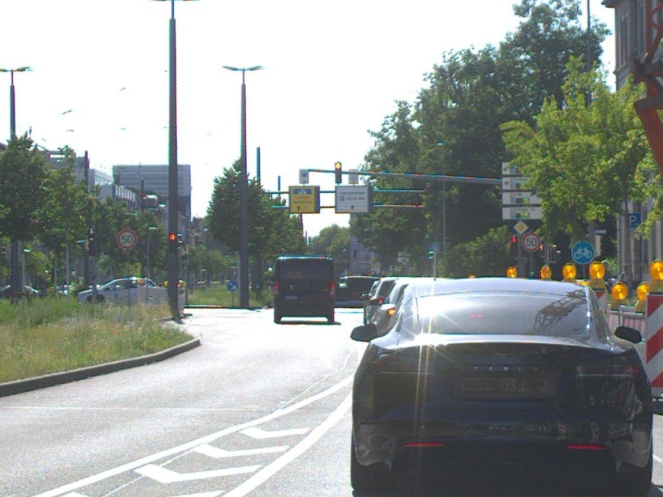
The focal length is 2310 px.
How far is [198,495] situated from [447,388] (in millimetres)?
2078

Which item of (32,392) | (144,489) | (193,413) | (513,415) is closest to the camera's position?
(513,415)

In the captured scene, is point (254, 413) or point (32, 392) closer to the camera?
point (254, 413)

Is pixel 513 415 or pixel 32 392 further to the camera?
pixel 32 392

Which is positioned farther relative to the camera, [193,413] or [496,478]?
[193,413]

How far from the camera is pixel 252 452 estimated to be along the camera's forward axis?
1909 centimetres

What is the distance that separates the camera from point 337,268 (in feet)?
251

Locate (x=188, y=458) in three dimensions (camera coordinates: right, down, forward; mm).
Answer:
(-1132, 1661, 18362)

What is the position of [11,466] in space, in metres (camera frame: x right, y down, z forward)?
(-2.42, 1.64, 17.56)

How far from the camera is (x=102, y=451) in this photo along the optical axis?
18872mm

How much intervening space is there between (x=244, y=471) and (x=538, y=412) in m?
3.70

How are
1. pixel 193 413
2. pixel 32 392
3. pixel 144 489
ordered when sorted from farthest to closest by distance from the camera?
1. pixel 32 392
2. pixel 193 413
3. pixel 144 489

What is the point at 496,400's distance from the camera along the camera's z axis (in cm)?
1416

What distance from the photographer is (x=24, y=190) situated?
6594 cm

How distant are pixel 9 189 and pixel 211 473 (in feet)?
130

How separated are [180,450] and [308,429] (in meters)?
2.74

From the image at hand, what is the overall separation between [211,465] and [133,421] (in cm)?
493

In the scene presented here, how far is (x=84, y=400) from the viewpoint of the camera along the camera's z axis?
25938 mm

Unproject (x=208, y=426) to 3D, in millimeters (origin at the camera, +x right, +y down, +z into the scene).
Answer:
(-1147, 1653, 21622)

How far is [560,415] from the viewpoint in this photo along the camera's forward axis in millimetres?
13945

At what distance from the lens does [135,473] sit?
55.4 feet

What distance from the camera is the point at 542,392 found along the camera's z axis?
46.4 ft

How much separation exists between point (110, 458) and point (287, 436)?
2.99m
